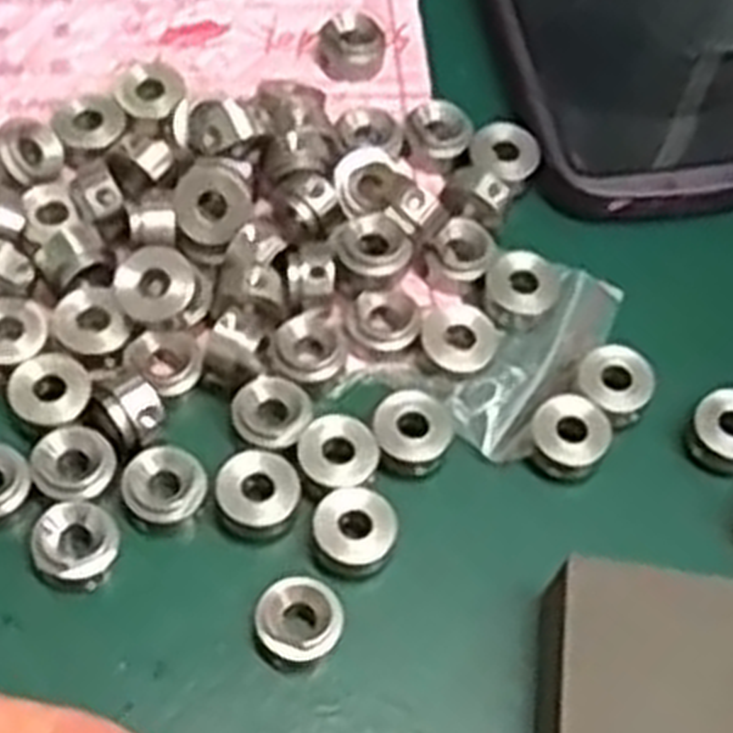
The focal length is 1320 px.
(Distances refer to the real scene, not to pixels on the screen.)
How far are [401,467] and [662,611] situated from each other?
72mm

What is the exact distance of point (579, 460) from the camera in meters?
0.326

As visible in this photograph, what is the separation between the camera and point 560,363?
13.54 inches

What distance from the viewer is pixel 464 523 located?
32.6 centimetres

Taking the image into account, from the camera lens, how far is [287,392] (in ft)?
1.071

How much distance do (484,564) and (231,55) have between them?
0.564 ft

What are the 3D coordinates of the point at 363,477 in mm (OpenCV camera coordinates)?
(-1, 27, 316)

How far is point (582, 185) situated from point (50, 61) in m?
0.156

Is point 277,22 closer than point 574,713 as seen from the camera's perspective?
No

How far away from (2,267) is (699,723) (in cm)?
19.9

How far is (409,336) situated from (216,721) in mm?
111

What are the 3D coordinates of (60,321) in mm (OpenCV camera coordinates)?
(-77, -11, 330)

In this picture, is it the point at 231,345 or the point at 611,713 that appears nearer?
the point at 611,713

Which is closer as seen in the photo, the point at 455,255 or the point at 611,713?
the point at 611,713

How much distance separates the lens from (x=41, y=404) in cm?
32.0

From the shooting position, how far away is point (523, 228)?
370 mm

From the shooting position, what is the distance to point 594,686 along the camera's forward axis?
275 millimetres

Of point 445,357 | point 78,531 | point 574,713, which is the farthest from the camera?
point 445,357

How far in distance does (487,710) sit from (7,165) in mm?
188

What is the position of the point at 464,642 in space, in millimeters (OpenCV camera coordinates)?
(23, 66, 311)

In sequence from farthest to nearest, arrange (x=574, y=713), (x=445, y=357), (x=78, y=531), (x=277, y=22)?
(x=277, y=22) → (x=445, y=357) → (x=78, y=531) → (x=574, y=713)

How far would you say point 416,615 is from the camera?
12.36 inches

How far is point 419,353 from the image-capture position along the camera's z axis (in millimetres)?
342
